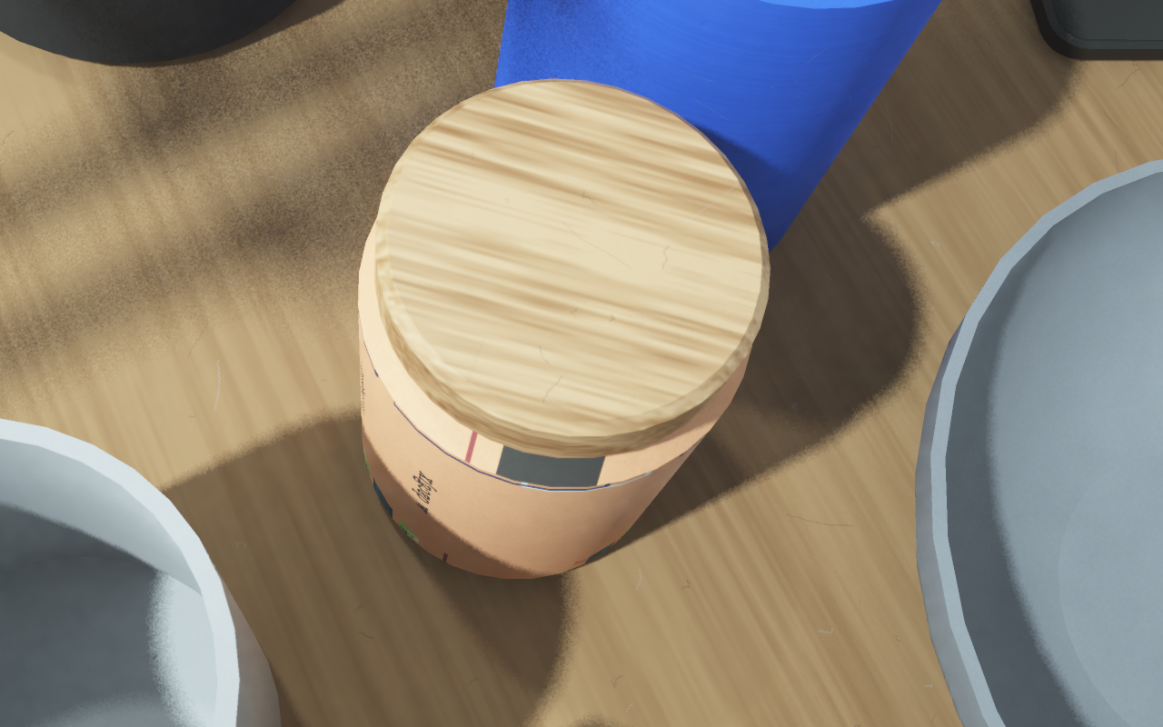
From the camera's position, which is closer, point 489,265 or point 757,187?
point 489,265

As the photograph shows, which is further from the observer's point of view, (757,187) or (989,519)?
(989,519)

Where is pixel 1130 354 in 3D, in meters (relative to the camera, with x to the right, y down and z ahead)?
(0.139, -0.002, 0.300)

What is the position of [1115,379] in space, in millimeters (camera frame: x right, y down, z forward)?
(135, 4, 300)

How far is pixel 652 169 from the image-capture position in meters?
0.195

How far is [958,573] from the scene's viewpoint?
0.264 meters

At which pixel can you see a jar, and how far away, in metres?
(551,321), 0.182 metres

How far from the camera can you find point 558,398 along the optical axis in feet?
0.581

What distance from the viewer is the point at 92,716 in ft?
0.781

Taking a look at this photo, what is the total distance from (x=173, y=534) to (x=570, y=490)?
62 mm

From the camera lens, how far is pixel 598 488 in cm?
19.6

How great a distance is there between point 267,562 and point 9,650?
0.053m

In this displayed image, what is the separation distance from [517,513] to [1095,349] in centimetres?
16.8

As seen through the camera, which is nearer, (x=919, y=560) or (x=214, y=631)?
(x=214, y=631)

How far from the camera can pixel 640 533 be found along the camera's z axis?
27.5 centimetres

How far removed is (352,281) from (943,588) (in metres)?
0.153

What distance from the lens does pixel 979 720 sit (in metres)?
0.215

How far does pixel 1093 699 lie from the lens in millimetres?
273
